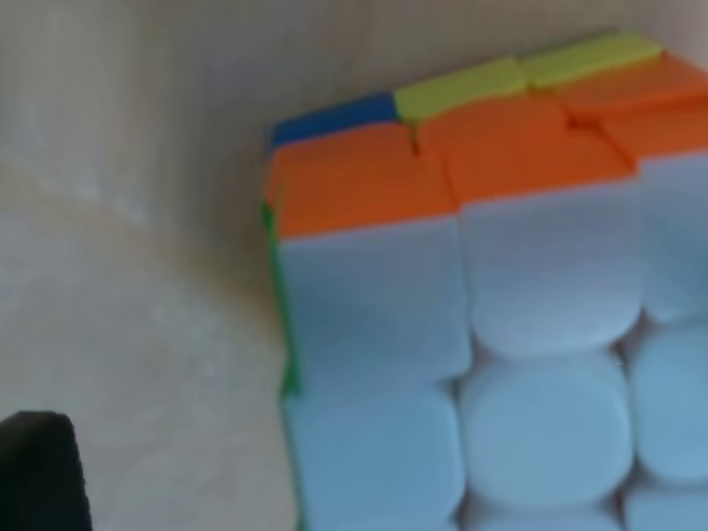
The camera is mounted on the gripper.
What planar nudge makes the fingers point straight at the cube at [544, 385] in centimetres? Reply in plain English.
It needs 0.0cm right and 1.5cm up.

